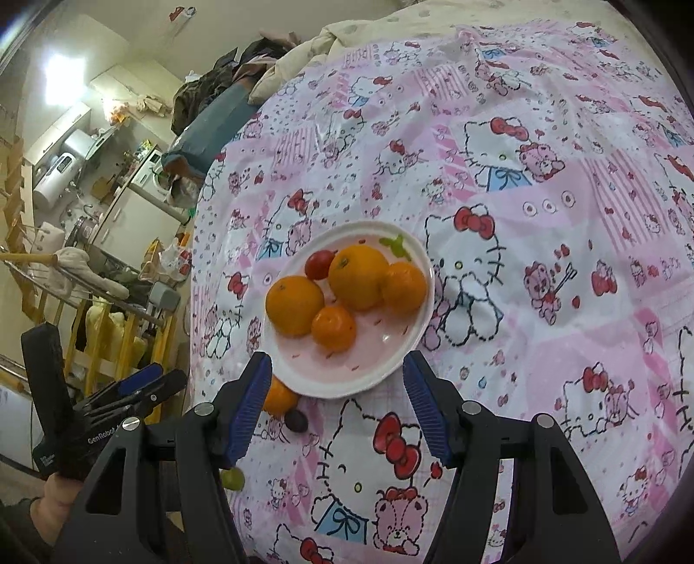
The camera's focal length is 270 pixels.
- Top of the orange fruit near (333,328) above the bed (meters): 0.024
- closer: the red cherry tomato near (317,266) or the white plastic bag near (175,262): red cherry tomato
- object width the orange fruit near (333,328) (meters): 0.043
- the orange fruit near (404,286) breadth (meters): 0.039
